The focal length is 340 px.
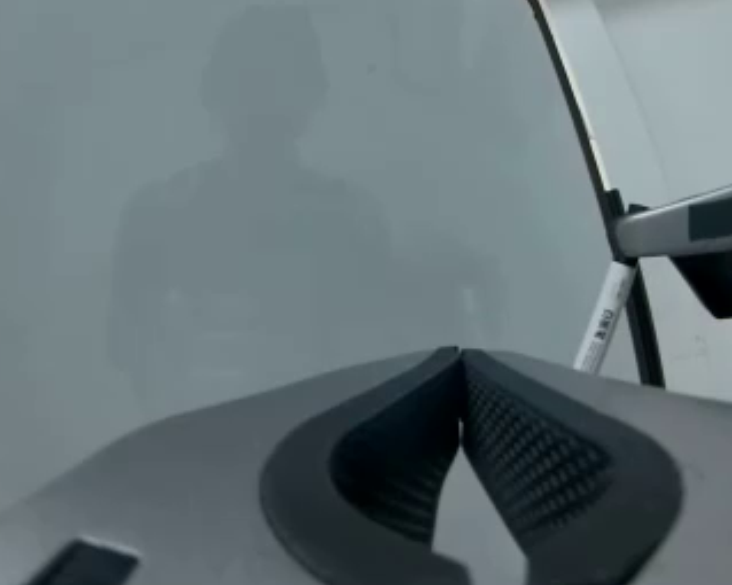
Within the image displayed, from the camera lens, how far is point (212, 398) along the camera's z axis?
0.534 ft

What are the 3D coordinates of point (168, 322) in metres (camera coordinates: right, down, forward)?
(-0.087, 0.017, 0.157)

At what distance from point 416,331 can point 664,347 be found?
594mm

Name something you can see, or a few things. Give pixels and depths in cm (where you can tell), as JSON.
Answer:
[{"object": "marker", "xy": [597, 333]}, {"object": "whiteboard", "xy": [141, 122], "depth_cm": 14.9}]

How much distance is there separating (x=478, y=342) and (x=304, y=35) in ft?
0.756

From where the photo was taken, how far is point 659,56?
42.8 cm

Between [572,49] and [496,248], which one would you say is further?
[572,49]

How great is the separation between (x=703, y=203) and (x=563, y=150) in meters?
0.209

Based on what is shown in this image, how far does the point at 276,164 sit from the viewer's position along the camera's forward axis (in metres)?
0.177

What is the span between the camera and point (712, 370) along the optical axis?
0.471m

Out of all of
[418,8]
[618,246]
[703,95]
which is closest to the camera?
[618,246]

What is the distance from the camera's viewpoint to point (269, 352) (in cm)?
17.5

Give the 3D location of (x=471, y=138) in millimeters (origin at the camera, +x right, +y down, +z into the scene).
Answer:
(78, -115, 236)

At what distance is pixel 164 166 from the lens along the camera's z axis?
15.5cm

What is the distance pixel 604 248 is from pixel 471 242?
187mm

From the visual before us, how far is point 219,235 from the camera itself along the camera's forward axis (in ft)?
0.545

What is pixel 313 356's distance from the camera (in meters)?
0.183

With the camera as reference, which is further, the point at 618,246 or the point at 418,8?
the point at 418,8
